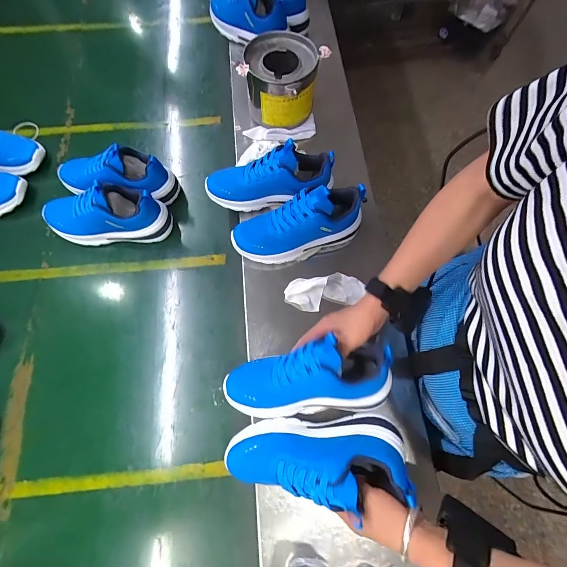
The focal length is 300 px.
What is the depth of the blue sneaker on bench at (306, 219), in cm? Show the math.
Edges: (232, 246), (366, 199)
Actual size parallel to the image plane ≈ 24.3 cm
Size in pixels = √((366 − 232)² + (246 − 199)²) = 142 px
Depth = focal length × actual size / size in pixels = 300 × 24.3 / 142 = 51.3 cm
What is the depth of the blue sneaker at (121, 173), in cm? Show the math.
Edges: (57, 169), (180, 185)
Actual size parallel to the image plane ≈ 23.8 cm
Size in pixels = √((180 − 57)² + (185 − 169)²) = 124 px
Depth = focal length × actual size / size in pixels = 300 × 23.8 / 124 = 57.6 cm
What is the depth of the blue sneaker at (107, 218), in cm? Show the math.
Edges: (42, 218), (168, 210)
Actual size parallel to the image plane ≈ 22.6 cm
Size in pixels = √((168 − 42)² + (218 − 210)²) = 126 px
Depth = focal length × actual size / size in pixels = 300 × 22.6 / 126 = 53.8 cm
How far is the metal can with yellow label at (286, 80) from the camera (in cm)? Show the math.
Edges: (281, 31), (281, 128)
Actual size parallel to the image plane ≈ 20.1 cm
Size in pixels = 128 − 31 = 97 px
Depth = focal length × actual size / size in pixels = 300 × 20.1 / 97 = 62.2 cm
